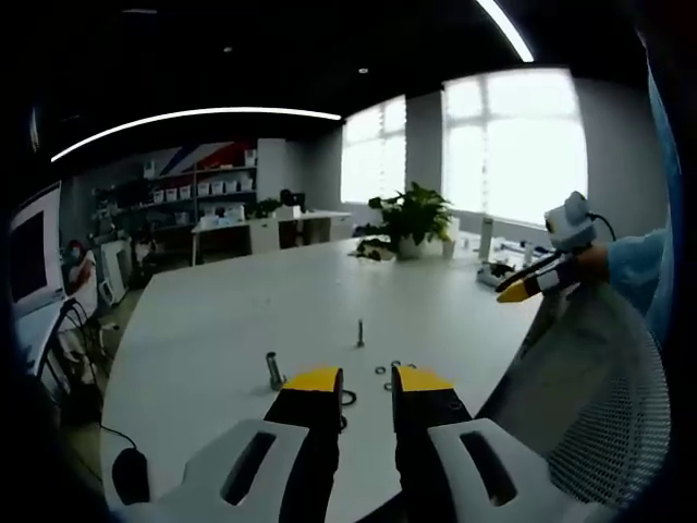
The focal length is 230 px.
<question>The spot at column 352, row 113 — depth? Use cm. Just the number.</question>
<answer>382.0</answer>
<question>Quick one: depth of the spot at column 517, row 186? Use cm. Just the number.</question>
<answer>191.0</answer>
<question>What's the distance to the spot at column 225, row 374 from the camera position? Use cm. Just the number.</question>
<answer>33.2</answer>
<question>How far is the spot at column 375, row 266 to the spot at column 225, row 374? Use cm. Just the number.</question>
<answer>73.8</answer>
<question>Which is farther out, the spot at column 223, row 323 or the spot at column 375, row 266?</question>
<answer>spot at column 375, row 266</answer>
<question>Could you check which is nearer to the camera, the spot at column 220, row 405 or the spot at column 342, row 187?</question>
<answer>spot at column 220, row 405</answer>
